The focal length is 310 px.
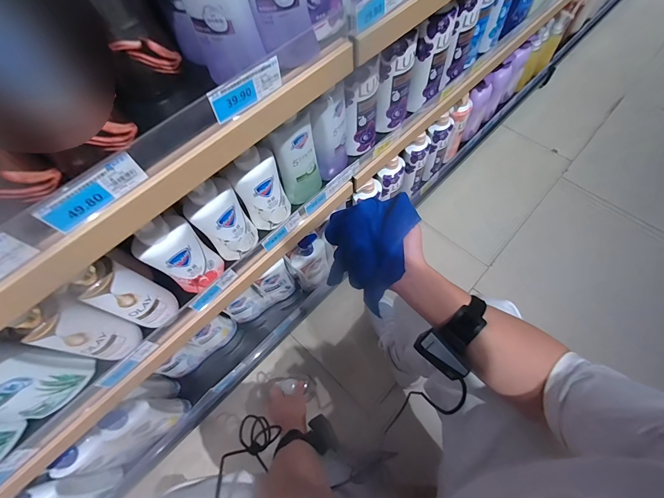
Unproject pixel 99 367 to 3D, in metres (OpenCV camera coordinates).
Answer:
(-0.423, 0.215, 0.574)

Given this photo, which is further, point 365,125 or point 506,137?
point 506,137

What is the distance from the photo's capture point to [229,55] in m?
0.368

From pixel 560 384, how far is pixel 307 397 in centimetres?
68.9

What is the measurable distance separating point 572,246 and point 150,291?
1777 millimetres

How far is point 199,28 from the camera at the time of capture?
0.338 metres

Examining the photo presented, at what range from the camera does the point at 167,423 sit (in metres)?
0.771

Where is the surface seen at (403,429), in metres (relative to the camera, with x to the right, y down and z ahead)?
(0.204, 0.513, 0.882)

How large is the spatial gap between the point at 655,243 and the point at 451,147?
3.027 ft

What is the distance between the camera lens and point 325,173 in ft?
2.240

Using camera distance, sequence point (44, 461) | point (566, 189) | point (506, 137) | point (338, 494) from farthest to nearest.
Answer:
point (506, 137) → point (566, 189) → point (338, 494) → point (44, 461)

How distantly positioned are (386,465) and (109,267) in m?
0.712

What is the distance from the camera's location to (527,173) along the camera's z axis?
5.021ft

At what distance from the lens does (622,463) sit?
26.1cm

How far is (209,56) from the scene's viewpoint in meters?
0.376

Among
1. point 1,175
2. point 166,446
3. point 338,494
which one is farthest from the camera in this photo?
point 166,446

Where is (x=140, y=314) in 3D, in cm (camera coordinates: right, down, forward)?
(-30.9, 10.7, 50.9)

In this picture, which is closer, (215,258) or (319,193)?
(215,258)

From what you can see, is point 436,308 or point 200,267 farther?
point 200,267

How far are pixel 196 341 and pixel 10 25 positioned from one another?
2.318 feet

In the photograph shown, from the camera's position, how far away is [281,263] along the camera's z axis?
82.8 cm

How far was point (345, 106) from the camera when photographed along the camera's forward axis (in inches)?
23.92

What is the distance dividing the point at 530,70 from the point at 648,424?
1.576m
